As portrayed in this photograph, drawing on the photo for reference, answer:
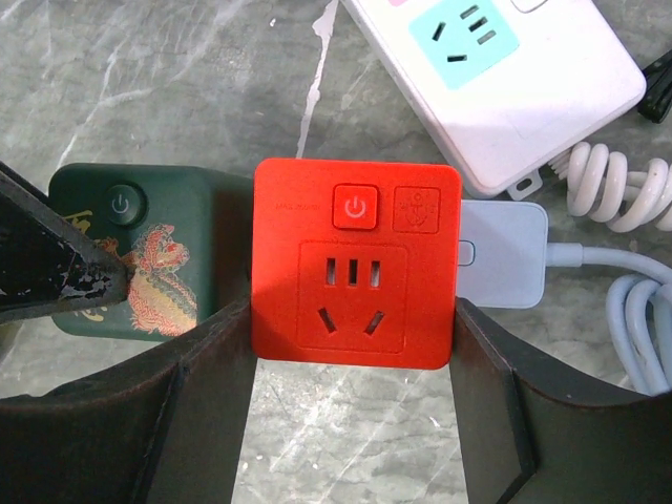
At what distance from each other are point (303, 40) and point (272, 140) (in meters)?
0.05

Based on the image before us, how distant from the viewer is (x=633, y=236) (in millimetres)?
196

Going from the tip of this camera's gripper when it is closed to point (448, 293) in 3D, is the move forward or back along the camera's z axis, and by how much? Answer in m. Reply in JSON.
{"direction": "back", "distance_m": 0.023}

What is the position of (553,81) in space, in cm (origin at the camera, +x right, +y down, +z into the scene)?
(8.6, -6.8, 17.2)

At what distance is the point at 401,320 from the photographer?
129 millimetres

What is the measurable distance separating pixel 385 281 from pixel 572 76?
0.389ft

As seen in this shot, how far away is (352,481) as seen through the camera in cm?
22.5

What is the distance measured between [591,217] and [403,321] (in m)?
0.11

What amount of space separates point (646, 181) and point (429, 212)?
10.6cm

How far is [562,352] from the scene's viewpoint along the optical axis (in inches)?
8.01

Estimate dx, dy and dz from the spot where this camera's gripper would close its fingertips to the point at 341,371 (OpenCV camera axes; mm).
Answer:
(-4, 40, 75)

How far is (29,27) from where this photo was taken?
0.823ft

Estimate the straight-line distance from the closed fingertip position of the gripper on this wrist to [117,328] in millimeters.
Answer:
76

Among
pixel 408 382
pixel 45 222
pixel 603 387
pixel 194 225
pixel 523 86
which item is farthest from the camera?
pixel 408 382

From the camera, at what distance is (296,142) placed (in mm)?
225

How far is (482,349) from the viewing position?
0.319 feet

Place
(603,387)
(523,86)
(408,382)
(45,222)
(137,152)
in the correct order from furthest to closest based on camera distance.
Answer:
(137,152)
(408,382)
(523,86)
(45,222)
(603,387)

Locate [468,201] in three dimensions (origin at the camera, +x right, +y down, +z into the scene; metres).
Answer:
(0.055, -0.021, 0.183)

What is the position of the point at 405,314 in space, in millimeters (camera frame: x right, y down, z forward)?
(20, 18, 129)

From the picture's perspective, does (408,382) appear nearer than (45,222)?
No

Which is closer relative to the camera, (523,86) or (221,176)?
(221,176)

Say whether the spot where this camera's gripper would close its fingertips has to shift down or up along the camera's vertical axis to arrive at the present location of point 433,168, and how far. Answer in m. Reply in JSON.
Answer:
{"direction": "up", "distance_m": 0.041}

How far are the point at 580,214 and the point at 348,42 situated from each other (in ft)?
0.44

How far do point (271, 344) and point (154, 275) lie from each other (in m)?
0.04

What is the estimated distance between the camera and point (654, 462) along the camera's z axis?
0.142ft

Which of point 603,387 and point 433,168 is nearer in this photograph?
point 603,387

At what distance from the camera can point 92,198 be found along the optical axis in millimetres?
148
